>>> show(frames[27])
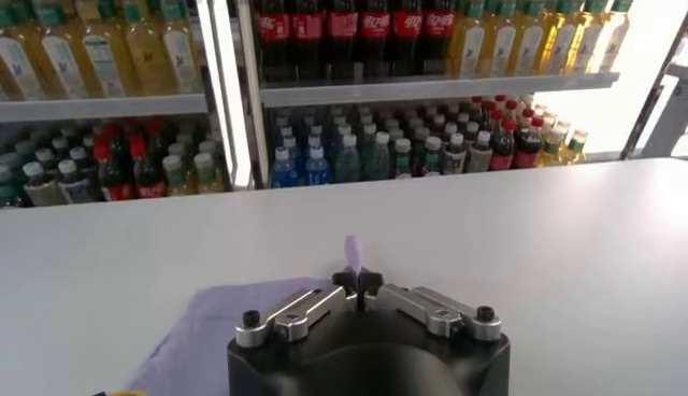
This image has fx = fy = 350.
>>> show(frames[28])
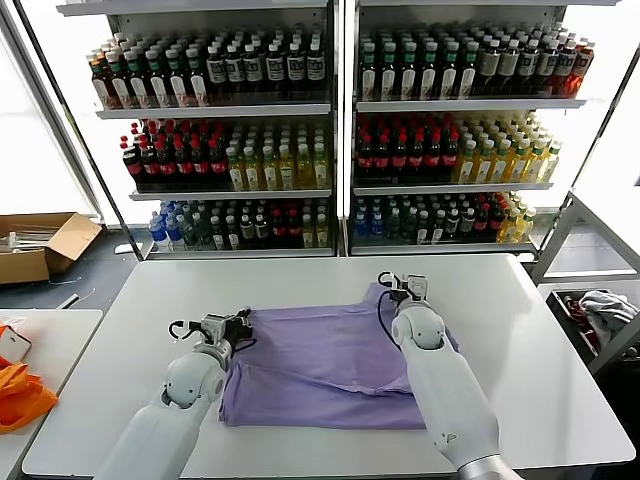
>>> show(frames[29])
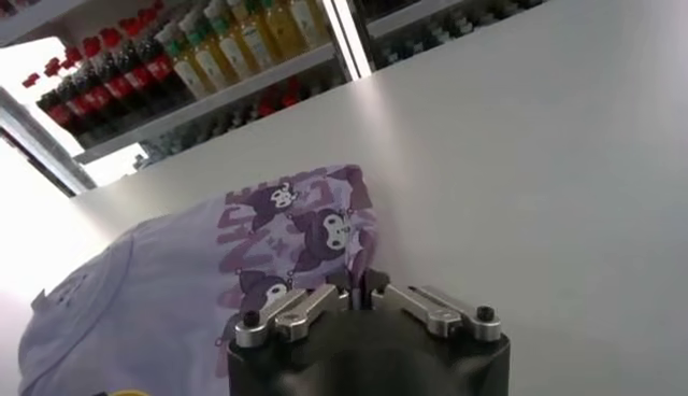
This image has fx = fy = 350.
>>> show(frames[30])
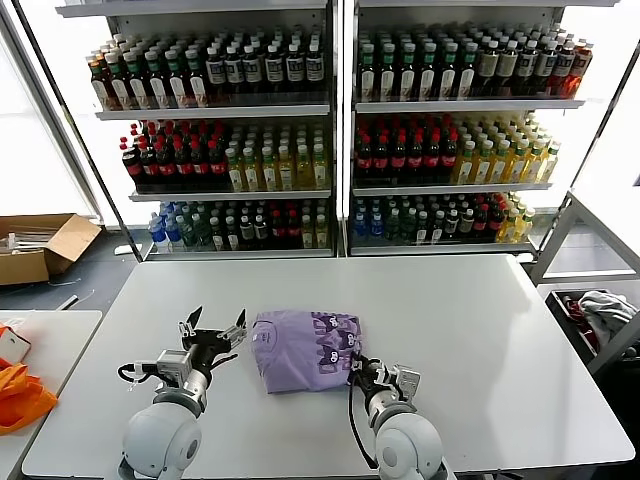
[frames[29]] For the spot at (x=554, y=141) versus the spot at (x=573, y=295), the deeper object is the spot at (x=554, y=141).
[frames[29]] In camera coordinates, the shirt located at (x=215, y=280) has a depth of 10.0in.
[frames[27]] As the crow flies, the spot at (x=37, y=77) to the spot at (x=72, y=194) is 9.8in.
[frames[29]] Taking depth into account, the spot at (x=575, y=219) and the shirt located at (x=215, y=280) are 9.3in apart.
